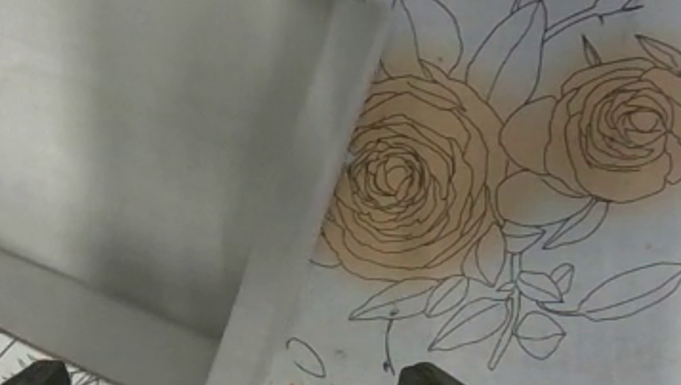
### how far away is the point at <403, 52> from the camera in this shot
Around 16.3 cm

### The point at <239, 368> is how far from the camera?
Around 15.6 cm

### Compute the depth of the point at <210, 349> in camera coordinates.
Around 16.6 cm

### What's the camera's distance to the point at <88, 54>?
Around 16.7 cm

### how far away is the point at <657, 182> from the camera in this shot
Around 16.0 cm

